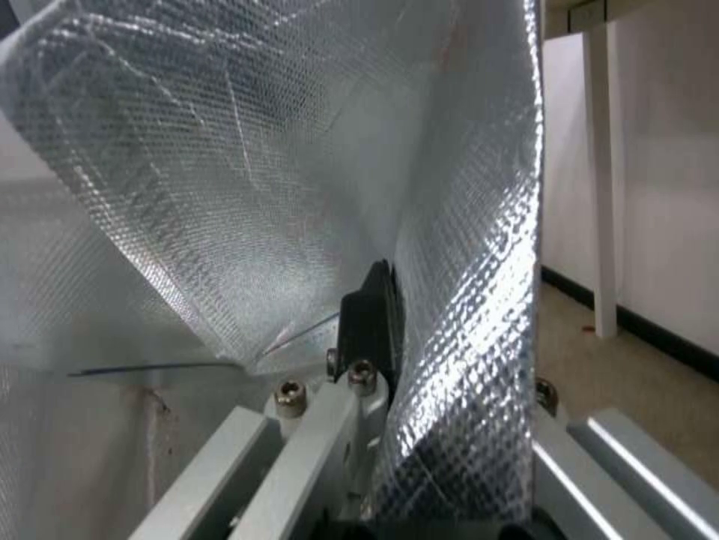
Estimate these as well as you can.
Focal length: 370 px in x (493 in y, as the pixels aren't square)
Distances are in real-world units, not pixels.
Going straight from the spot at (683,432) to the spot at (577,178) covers 26.9 in.
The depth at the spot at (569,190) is 50.7 in.
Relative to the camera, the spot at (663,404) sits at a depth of 32.9 in.
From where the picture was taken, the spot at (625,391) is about 35.1 in away.
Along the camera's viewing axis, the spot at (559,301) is 51.7 in out.
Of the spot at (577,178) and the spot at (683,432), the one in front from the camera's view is the spot at (683,432).
